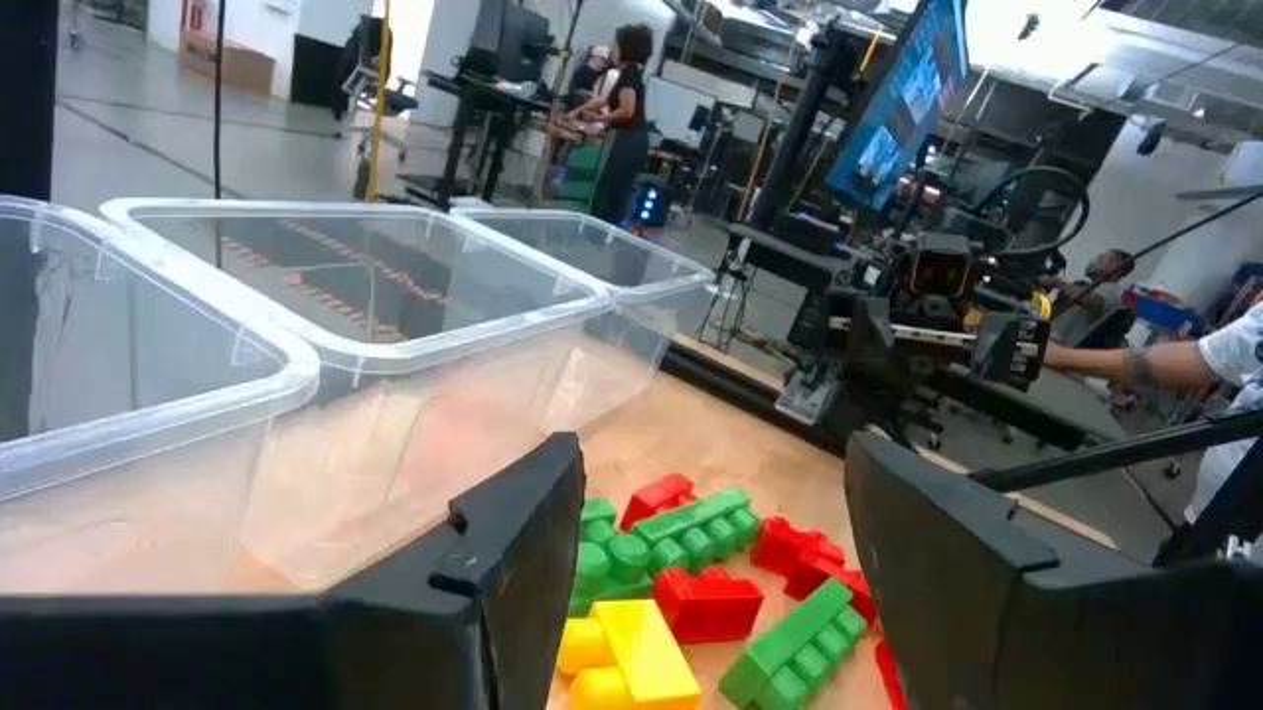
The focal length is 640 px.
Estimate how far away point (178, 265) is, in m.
0.281
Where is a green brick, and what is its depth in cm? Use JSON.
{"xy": [612, 568], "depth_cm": 39.4}
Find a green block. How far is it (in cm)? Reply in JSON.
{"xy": [707, 529], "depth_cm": 45.3}
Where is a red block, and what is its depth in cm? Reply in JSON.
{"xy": [707, 602], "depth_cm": 39.1}
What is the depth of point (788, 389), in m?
0.769
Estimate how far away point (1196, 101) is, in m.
4.392
